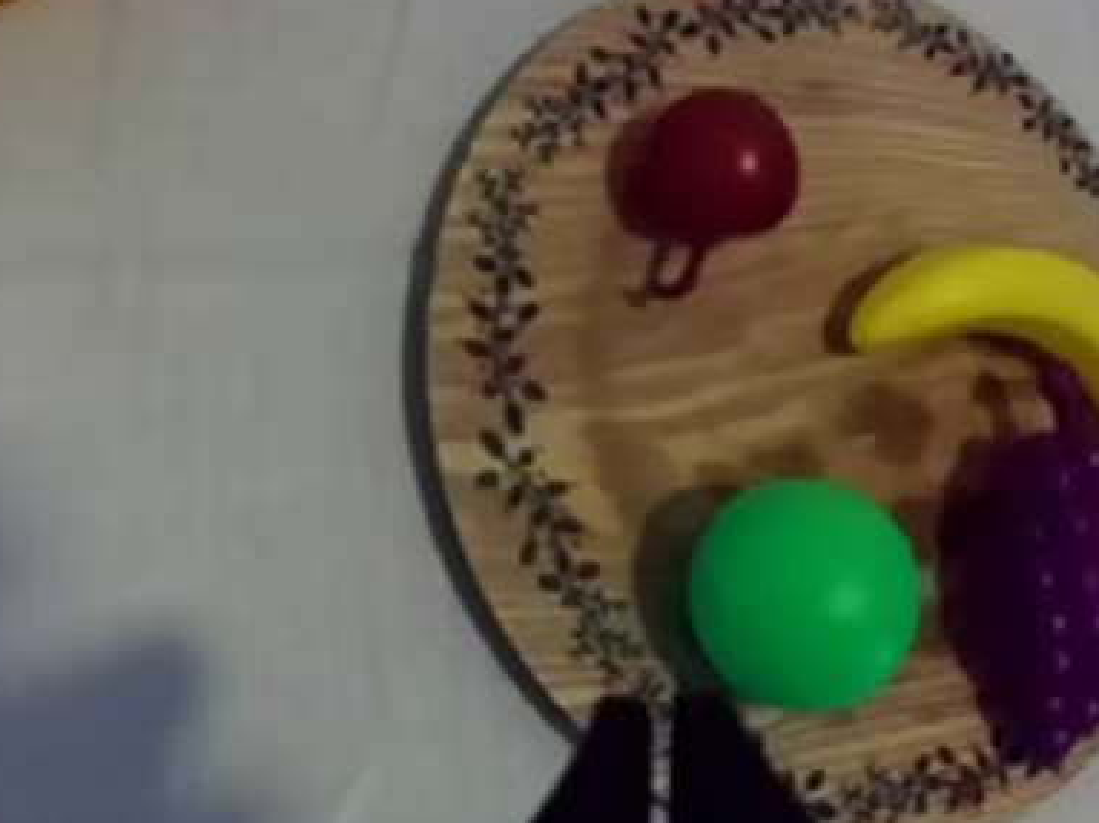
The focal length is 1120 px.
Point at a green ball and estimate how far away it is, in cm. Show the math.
Location: (802, 600)
Edge pixels: (690, 595), (919, 595)
Span in pixels = 919 - 690 = 229 px
True span ≈ 6.8 cm
Depth = focal length × true span / span in pixels = 1120 × 6.8 / 229 = 33.3 cm
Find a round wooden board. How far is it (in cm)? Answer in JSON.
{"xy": [615, 411], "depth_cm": 35.3}
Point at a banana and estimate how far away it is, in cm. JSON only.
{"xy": [1022, 293], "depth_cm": 38.4}
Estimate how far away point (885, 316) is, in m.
0.37
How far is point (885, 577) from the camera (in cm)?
31.5
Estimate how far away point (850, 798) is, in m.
0.35
